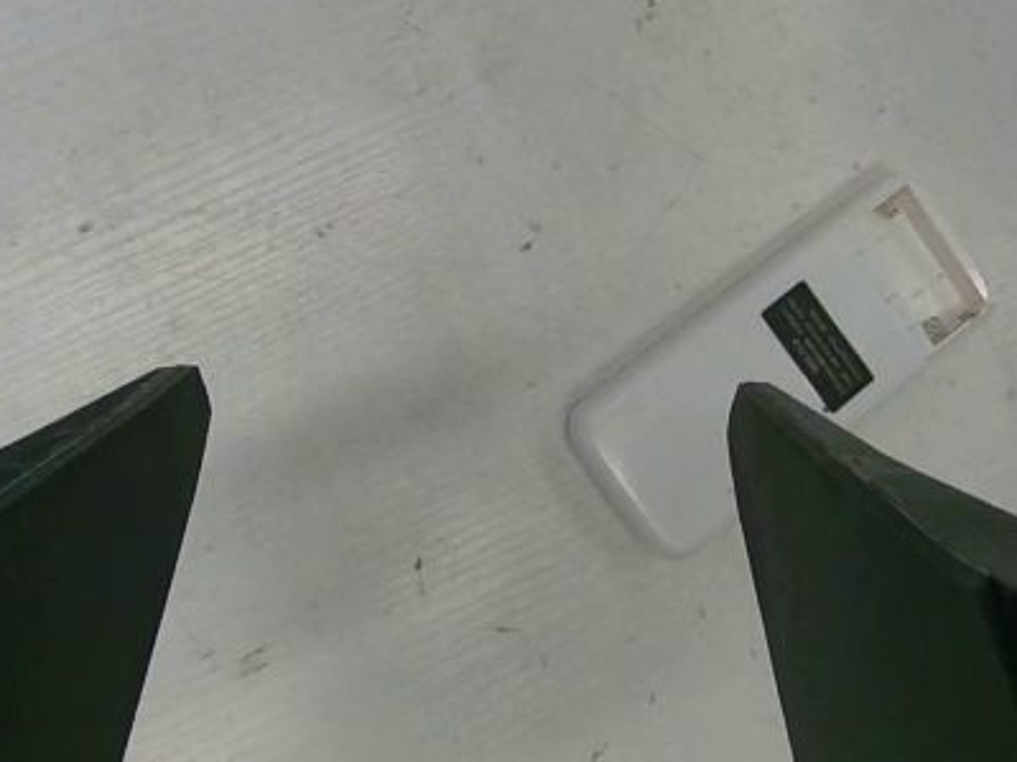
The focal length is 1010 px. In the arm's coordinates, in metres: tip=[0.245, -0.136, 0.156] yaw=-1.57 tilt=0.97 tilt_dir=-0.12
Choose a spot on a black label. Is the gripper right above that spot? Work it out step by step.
Black label: pixel (811, 345)
Where the gripper would land: (405, 381)
Error right in the picture ≈ 0.116 m
Error up in the picture ≈ 0.011 m
Picture right, in the arm's axes = (cos(yaw), sin(yaw)) = (cos(-1.57), sin(-1.57)) = (0.001, -1.000)
Picture up, in the arm's axes = (-sin(yaw), cos(yaw)) = (1.000, 0.001)
Move = error right · picture right + error up · picture up = 0.116 · (0.001, -1.000) + 0.011 · (1.000, 0.001) = (0.011, -0.116) m
Goal = tip + move = (0.245, -0.136) + (0.011, -0.116) = (0.256, -0.252) m
Length of the move = √(0.011² + (-0.116)²) = 0.117 m
Lined up (within 0.02 m)? 0.117 ≥ 0.02, so no
